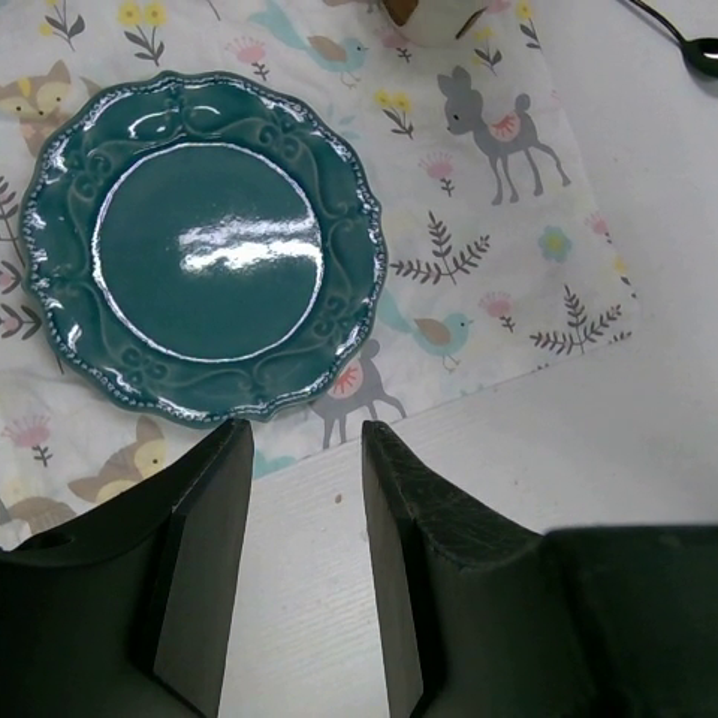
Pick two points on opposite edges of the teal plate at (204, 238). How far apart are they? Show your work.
Physical size ~ 19.6 cm
Opposite edges: (30, 260), (380, 233)
Size in the image = sqrt((380 - 30)**2 + (260 - 233)**2) = 351 px
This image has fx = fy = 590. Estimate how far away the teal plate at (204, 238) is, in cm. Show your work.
Distance from the camera = focal length * physical size / size in the image = 590 * 19.6 / 351 = 32.9 cm
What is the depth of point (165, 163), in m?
0.337
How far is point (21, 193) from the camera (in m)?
0.321
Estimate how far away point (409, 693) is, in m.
0.077
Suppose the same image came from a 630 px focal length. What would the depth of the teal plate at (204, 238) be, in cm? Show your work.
Distance from the camera = focal length * physical size / size in the image = 630 * 19.6 / 351 = 35.2 cm
